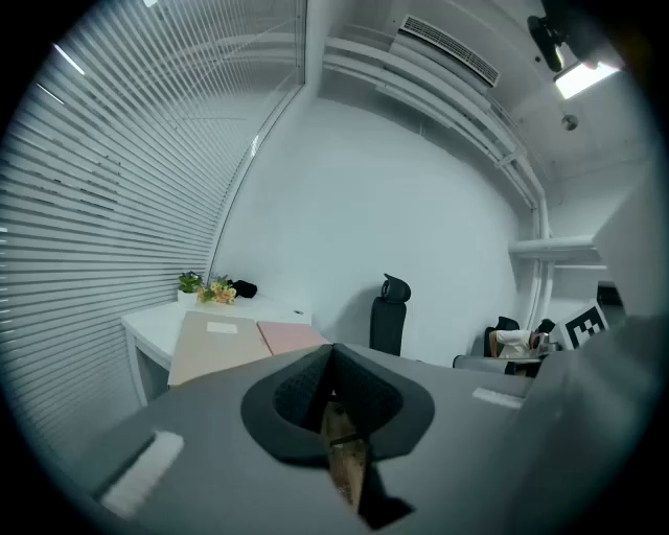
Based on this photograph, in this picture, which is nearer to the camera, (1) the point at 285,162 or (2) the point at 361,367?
(2) the point at 361,367

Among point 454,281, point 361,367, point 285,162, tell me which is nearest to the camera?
point 361,367

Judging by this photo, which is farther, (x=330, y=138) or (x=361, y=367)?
(x=330, y=138)

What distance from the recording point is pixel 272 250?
1058 mm

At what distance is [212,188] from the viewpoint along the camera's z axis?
0.596m

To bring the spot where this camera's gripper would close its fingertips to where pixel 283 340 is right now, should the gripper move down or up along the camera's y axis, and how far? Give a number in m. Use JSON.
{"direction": "down", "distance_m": 0.191}

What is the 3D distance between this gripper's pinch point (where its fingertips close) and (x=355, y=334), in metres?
1.136

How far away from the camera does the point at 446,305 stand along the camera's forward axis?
4.098 feet

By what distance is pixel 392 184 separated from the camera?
119.5cm

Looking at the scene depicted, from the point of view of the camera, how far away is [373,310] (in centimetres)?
79.7

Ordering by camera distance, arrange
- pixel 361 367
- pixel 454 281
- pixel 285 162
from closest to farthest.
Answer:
pixel 361 367, pixel 285 162, pixel 454 281

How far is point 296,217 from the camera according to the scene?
108.3cm

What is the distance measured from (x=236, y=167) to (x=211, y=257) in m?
0.520

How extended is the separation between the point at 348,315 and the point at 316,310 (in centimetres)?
24.0

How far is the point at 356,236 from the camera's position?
1.143m

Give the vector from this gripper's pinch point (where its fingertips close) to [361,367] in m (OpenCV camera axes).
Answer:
(0.006, 0.003, -0.033)

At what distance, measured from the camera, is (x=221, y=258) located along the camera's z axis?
77.3 centimetres

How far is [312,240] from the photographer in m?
1.097

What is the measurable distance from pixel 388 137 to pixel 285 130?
92.6 centimetres

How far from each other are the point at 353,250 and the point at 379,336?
0.614 meters

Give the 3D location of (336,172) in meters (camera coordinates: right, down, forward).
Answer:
(0.000, -0.722, 1.131)

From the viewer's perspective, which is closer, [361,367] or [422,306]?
[361,367]

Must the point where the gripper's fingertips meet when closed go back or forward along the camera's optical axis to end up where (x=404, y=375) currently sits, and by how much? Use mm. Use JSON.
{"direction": "back", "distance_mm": 46}

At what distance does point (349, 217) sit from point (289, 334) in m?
0.902

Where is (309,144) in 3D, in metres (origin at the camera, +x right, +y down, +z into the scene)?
(-0.214, -0.990, 1.101)

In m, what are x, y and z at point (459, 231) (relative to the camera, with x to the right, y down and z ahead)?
(1.200, -0.327, 1.289)

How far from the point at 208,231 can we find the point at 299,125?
1.165 metres
